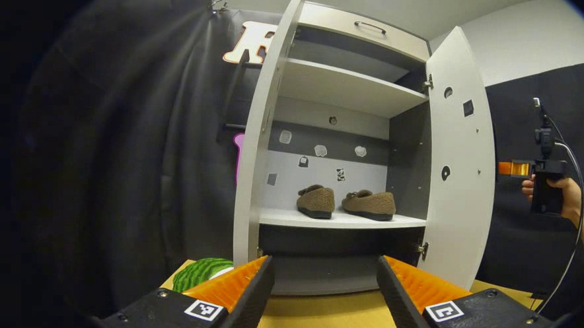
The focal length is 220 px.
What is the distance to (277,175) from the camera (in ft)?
2.351

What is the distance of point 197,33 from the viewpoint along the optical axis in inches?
27.29

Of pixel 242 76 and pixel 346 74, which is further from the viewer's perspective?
pixel 242 76

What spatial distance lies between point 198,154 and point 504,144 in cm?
148.5

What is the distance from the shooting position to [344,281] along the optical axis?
18.61 inches

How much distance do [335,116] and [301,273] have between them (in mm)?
609

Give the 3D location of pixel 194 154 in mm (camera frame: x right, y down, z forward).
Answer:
(-375, -41, 748)

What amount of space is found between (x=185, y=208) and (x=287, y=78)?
63.6 centimetres

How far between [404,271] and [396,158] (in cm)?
68.3

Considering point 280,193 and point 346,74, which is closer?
point 346,74

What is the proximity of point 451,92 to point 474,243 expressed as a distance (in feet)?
1.428

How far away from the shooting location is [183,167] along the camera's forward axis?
72.9 centimetres

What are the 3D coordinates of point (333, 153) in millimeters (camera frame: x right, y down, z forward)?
(148, -43, 739)

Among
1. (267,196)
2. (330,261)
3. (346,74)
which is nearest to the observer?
(346,74)

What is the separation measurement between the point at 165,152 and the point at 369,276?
80.5cm

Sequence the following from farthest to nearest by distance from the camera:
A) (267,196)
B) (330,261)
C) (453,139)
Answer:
(267,196) > (330,261) > (453,139)

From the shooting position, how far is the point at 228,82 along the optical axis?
0.774 metres

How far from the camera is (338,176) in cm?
73.7

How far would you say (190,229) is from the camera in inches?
28.83

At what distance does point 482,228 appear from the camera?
270 mm

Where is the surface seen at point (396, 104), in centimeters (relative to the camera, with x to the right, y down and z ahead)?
(35.2, -23.9, 64.1)

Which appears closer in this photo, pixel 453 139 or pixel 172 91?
pixel 453 139

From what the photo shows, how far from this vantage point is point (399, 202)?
644 mm
